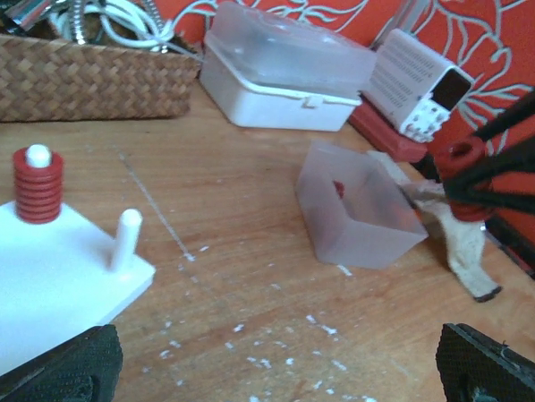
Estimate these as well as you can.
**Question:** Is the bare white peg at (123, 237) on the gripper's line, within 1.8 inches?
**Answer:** no

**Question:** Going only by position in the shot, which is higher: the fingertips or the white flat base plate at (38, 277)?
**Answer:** the white flat base plate at (38, 277)

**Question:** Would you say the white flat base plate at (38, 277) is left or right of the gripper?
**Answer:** left

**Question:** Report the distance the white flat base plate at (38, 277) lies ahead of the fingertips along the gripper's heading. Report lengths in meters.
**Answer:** about 0.119 meters

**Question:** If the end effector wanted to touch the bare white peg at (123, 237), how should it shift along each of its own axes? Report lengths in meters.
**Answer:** 0.103 meters left, 0.039 meters down, 0.130 meters forward

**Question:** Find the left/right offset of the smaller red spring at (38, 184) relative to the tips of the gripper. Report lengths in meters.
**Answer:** 0.166 meters left

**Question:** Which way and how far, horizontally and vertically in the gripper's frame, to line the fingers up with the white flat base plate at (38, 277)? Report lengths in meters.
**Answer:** 0.162 meters left, 0.064 meters down

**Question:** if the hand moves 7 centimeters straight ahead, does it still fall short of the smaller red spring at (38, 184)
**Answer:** yes

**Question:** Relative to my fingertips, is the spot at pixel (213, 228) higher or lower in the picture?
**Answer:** higher

